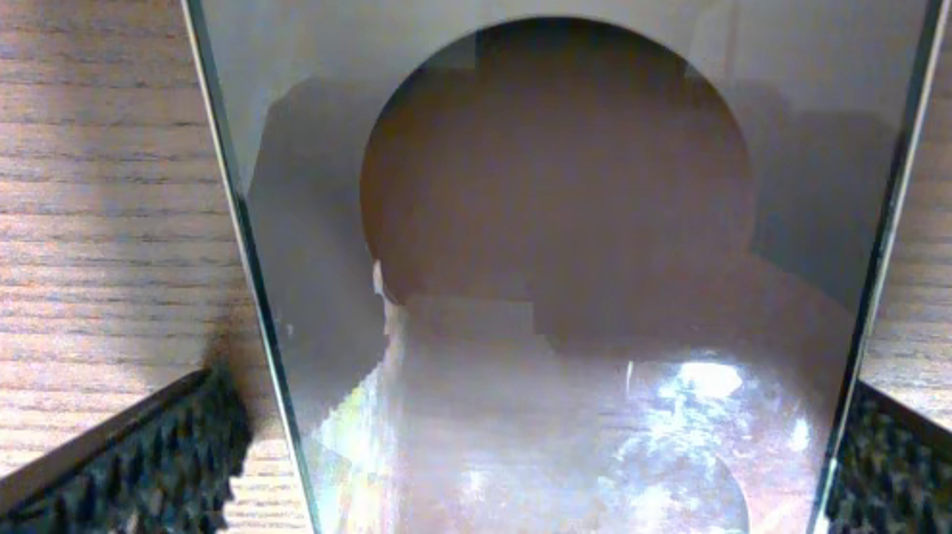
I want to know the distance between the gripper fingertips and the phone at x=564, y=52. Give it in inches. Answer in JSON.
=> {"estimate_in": 2.2}
